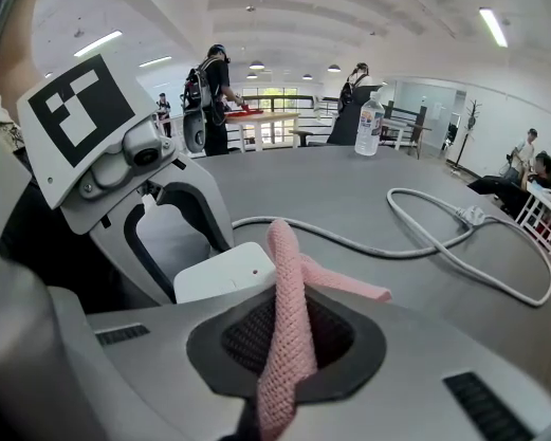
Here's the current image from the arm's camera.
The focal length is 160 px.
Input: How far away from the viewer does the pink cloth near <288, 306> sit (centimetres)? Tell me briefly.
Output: 8.1 centimetres.
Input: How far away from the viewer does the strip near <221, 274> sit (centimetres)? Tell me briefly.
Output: 13.1 centimetres.
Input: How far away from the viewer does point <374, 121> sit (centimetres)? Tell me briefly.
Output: 36.7 centimetres.
